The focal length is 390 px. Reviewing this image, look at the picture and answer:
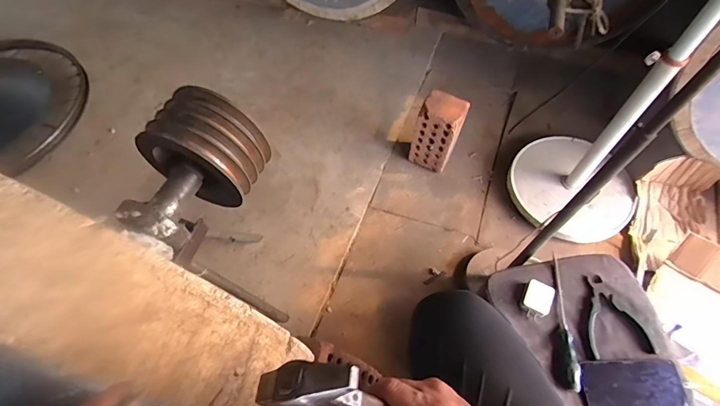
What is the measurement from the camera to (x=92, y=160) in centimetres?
110.9

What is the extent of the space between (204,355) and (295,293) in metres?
0.597

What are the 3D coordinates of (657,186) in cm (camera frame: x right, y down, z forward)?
(77.8, -4.2, 101.0)

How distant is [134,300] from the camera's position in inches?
12.45

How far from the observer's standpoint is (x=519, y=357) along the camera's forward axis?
50.8cm

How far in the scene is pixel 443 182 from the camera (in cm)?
107.3

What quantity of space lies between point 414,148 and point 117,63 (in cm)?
104.3

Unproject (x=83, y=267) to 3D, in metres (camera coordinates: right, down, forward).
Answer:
(-0.216, 0.050, 0.302)

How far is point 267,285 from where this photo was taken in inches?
37.39

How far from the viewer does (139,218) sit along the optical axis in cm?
55.9

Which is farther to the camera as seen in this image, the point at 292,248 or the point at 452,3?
the point at 452,3

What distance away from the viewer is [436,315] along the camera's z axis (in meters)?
0.527

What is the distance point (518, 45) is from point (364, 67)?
1.561ft

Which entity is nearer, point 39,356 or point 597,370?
point 39,356

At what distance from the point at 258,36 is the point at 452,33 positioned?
26.41 inches

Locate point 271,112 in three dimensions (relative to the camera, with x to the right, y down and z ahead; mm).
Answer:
(-272, -278, 1195)

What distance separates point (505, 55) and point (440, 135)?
0.426 metres

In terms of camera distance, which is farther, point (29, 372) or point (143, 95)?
point (143, 95)

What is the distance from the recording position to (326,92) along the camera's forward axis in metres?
1.256

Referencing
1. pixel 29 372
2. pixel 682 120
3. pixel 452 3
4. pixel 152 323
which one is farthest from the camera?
pixel 452 3

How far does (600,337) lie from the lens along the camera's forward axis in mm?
665

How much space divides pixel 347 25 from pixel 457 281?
3.160 ft

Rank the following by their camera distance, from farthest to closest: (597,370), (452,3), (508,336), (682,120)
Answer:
(452,3) → (682,120) → (597,370) → (508,336)
